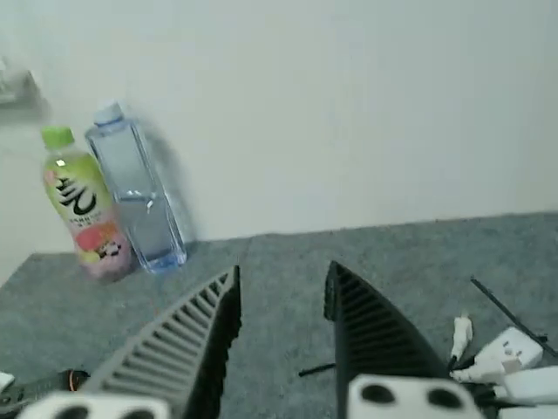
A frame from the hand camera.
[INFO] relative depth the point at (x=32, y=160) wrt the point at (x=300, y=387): 20 cm.
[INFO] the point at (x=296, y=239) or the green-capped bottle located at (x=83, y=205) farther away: The point at (x=296, y=239).
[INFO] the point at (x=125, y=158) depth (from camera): 47 cm.
